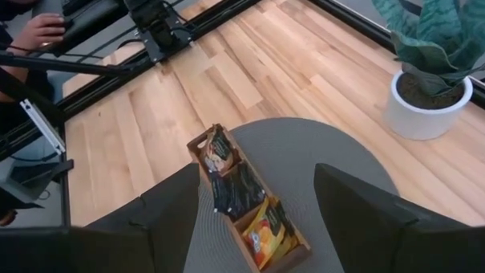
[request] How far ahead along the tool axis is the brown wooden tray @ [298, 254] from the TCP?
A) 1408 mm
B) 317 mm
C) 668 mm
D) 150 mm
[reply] D
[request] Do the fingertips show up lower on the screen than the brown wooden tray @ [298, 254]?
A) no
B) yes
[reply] A
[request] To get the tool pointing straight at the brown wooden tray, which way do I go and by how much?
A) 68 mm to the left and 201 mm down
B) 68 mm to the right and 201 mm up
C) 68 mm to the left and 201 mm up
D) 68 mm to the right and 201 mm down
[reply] D
